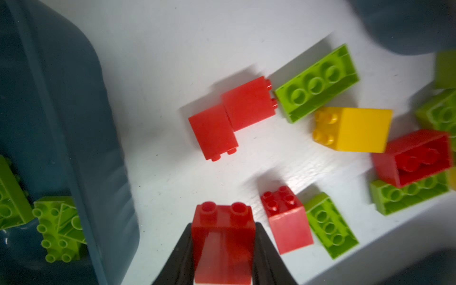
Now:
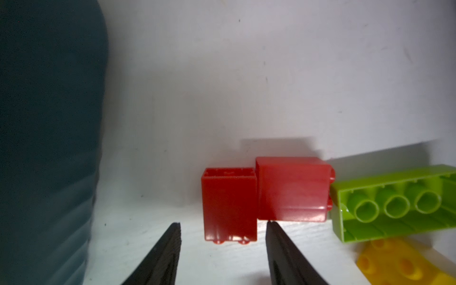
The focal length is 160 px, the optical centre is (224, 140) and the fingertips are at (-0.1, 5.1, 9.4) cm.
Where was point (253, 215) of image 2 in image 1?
[229, 130]
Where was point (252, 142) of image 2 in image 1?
[214, 86]
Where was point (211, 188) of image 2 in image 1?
[197, 123]
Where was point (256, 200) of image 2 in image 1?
[228, 119]
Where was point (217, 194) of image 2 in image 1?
[202, 125]
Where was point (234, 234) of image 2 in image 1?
[222, 148]
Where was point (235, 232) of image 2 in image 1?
[222, 146]
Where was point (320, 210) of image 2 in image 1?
[269, 108]
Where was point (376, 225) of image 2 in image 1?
[308, 103]
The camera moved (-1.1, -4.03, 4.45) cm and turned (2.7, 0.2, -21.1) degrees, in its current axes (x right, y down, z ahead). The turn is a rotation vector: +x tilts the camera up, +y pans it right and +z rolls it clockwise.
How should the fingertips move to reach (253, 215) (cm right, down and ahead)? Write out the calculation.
Match in image 1: (229, 130)
Lens distortion: small
Corrected for the turn = (229, 130) rotated by (-2.7, -0.2, 21.1) degrees = (230, 140)
Disparity in y = 140 - 215 = -75 px
Pixels from centre = 140 - 140 = 0 px
Depth = (focal length × move down - pixels from centre × move ahead) / disparity = (160 × (-4.03) - 0 × 4.45) / (-75) = (-644.8 - 0) / (-75) = -644.8 / (-75) = 8.6 cm
Right of the camera ≈ 1.5 cm
Down from the camera ≈ 3.7 cm
From the fingertips = (right, down, depth) - fingertips = (1.5, 3.7, 8.6) - (-0.1, 5.1, 9.4) = (1.6, -1.4, -0.8) cm
Between the fingers? maybe
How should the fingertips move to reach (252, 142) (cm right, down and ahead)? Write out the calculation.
Match in image 1: (214, 86)
Lens distortion: small, but non-square pixels can throw off triangulation
Estimated depth ≈ 10.0 cm
Right of the camera = (x - centre x) × depth / focal length = (252 - 224) × 10.0 / 160 = 1.8 cm
Down from the camera = (y - centre y) × depth / focal length = (142 - 140) × 10.0 / 160 = 0.1 cm
From the fingertips = (right, down, depth) - fingertips = (1.8, 0.1, 10.0) - (-0.1, 5.1, 9.4) = (1.9, -5.0, 0.6) cm
Between the fingers? no
